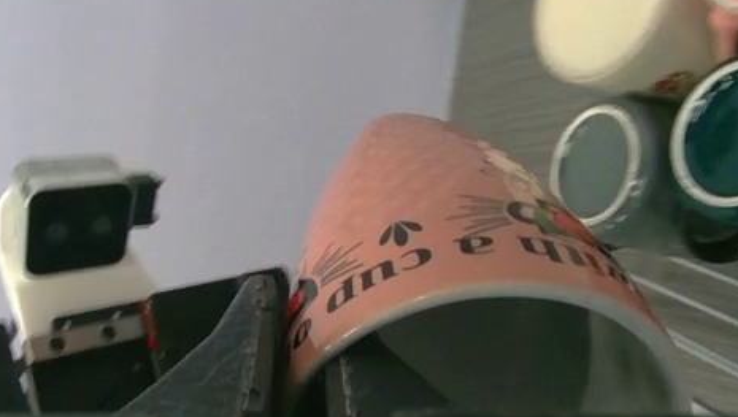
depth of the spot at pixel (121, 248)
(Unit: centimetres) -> 27.8
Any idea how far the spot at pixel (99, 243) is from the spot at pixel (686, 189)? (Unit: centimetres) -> 27.5
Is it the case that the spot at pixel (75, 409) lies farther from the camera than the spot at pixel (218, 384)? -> Yes
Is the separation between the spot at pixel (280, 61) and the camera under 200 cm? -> Yes
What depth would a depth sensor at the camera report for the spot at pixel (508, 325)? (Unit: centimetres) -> 14.9
